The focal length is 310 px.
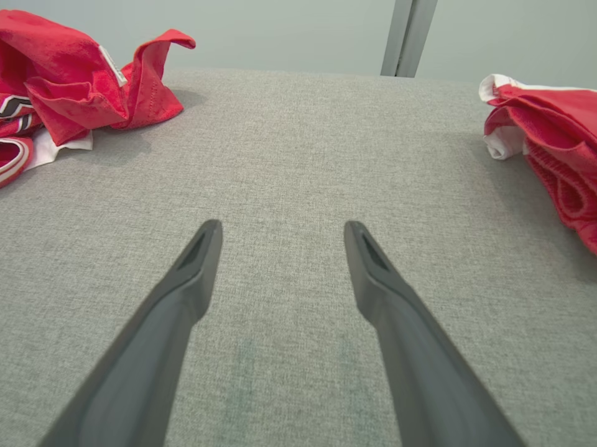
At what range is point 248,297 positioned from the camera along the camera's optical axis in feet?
0.53

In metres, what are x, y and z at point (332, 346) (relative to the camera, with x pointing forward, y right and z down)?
(0.150, 0.016, 0.060)

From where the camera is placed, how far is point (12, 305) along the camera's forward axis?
152 mm

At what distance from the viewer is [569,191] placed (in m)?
0.20

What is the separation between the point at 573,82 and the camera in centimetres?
65.4

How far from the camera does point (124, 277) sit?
166 millimetres

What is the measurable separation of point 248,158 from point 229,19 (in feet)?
1.72

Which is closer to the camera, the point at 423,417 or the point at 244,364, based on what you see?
the point at 423,417

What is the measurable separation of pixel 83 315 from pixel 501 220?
0.26 meters

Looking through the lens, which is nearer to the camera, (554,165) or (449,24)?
(554,165)

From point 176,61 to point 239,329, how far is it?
70.1 centimetres

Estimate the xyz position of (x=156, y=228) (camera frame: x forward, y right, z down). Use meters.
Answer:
(0.188, -0.091, 0.003)

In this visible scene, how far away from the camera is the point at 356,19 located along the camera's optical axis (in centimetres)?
59.1

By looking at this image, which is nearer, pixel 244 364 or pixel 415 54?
pixel 244 364

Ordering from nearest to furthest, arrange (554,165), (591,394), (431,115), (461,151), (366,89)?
(591,394) → (554,165) → (461,151) → (431,115) → (366,89)

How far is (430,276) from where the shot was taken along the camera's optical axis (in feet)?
0.57

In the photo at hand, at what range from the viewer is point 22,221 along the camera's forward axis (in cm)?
18.7

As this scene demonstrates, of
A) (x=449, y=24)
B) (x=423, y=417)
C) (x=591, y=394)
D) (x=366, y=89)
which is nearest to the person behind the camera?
(x=423, y=417)

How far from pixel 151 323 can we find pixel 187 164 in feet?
0.61

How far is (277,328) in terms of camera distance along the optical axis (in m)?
0.15

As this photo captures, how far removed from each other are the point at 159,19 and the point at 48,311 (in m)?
0.67

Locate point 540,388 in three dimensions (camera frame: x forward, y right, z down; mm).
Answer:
(143, 110, 75)

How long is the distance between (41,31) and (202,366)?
0.822 ft
